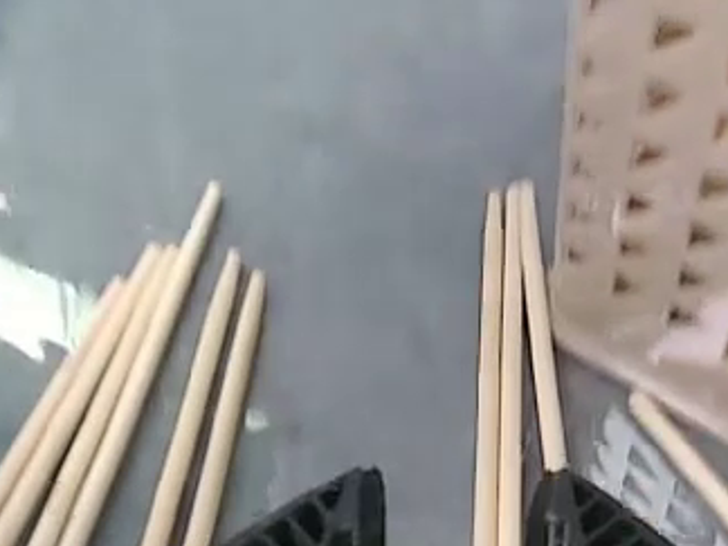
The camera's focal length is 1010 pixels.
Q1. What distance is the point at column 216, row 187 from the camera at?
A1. 32.2 centimeters

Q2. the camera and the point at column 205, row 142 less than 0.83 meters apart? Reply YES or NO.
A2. YES

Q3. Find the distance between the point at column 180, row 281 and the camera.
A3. 29.8 centimeters

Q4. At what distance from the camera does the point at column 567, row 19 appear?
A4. 36.2 centimeters

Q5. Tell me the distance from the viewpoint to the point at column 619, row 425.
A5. 25.8 centimeters

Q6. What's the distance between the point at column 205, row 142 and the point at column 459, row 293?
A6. 10.3 centimeters

